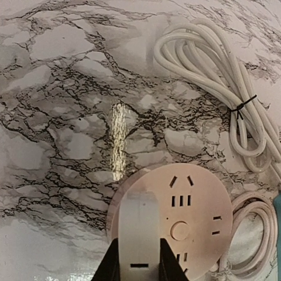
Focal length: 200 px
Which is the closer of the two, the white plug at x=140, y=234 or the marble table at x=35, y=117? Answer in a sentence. Comparing the white plug at x=140, y=234 with the marble table at x=35, y=117, the nearer to the camera is the white plug.
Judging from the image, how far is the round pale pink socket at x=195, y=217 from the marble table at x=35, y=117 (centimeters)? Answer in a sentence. The distance separating the round pale pink socket at x=195, y=217 and the marble table at x=35, y=117 is roughly 15 cm.
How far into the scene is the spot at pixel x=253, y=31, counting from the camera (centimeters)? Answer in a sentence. The spot at pixel x=253, y=31 appears at a camera distance of 23 cm.
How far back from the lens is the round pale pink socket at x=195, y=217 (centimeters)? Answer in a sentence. The round pale pink socket at x=195, y=217 is at a depth of 13 cm.
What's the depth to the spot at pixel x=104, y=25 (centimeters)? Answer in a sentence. In camera coordinates, the spot at pixel x=104, y=25 has a depth of 17 cm.
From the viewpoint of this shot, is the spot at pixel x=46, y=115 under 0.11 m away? No
